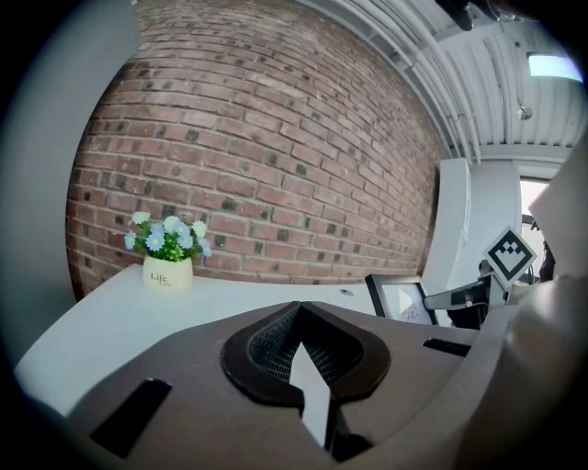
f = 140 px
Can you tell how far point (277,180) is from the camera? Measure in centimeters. Looks like 42.6cm.
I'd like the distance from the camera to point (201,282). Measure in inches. Looks like 13.1in.
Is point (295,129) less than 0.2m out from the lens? no
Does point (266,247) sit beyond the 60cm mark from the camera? no
